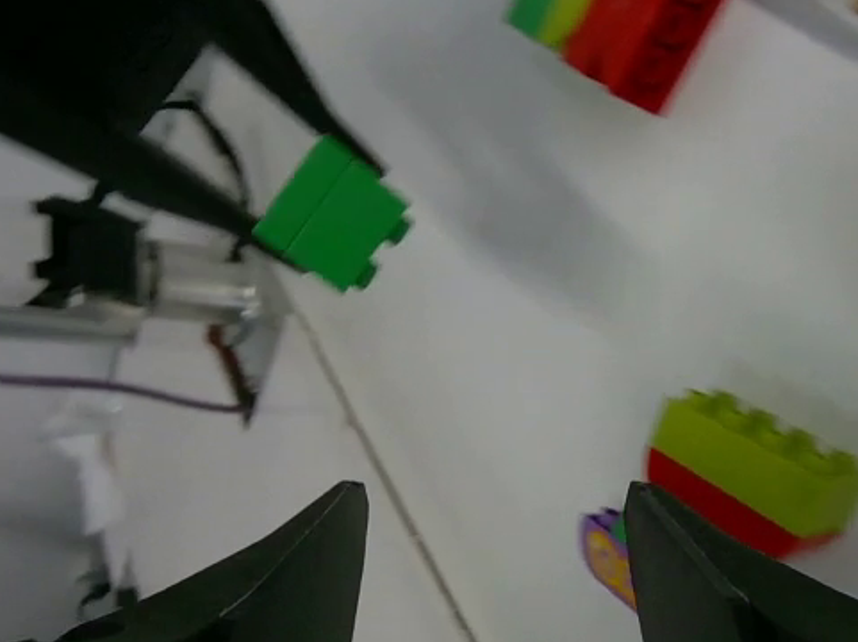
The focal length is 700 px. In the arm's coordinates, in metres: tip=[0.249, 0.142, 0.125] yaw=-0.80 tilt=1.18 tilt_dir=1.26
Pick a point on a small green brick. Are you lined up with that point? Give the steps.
Small green brick: at (805, 489)
Where the gripper would land if lowered vertically: (758, 489)
Gap right in the image ≈ 0.016 m
Gap up in the image ≈ 0.000 m
Image right, in the arm's axes = (cos(yaw), sin(yaw)) = (cos(-0.80), sin(-0.80)) = (0.697, -0.717)
Image up, in the arm's axes = (-sin(yaw), cos(yaw)) = (0.717, 0.697)
Move = gap right * image right + gap up * image up = 0.016 * (0.697, -0.717) + 0.000 * (0.717, 0.697) = (0.011, -0.011) m
Goal = tip + move = (0.249, 0.142) + (0.011, -0.011) = (0.260, 0.131) m
Length of the move = sqrt(0.011^2 + (-0.011)^2) = 0.016 m
Lined up (within 0.02 m)? 0.016 < 0.02, so yes
